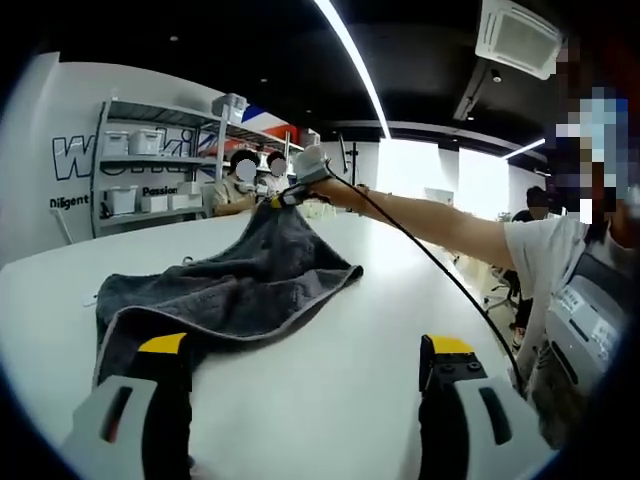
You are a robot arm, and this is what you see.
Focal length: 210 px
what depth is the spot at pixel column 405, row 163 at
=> The spot at pixel column 405, row 163 sits about 384.6 cm away.
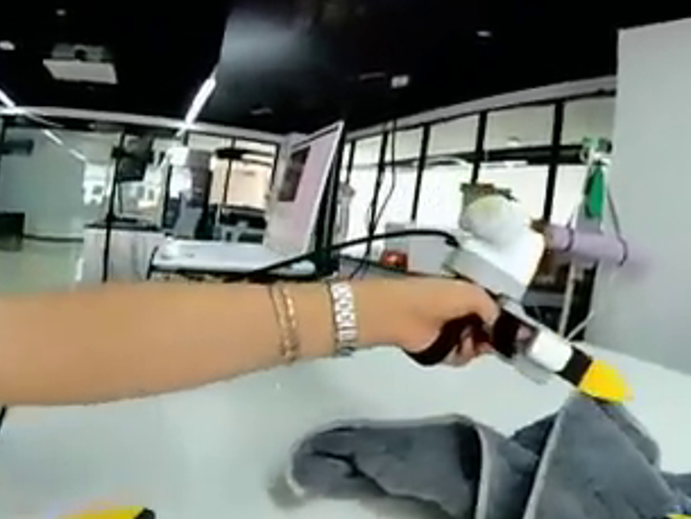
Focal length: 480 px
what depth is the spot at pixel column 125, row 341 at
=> The spot at pixel column 125, row 341 sits about 28.8 cm away.
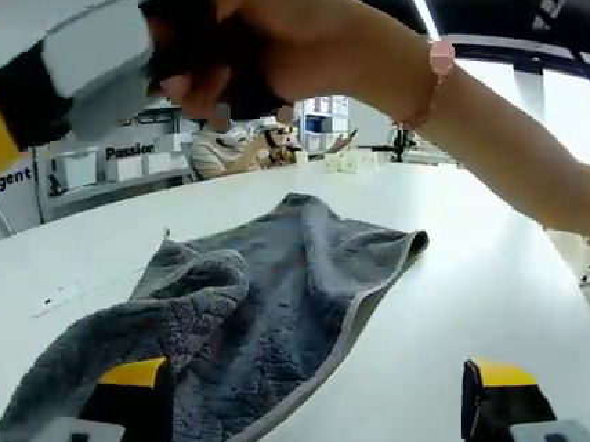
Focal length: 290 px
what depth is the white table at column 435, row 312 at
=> The white table at column 435, row 312 sits about 25.2 cm away.
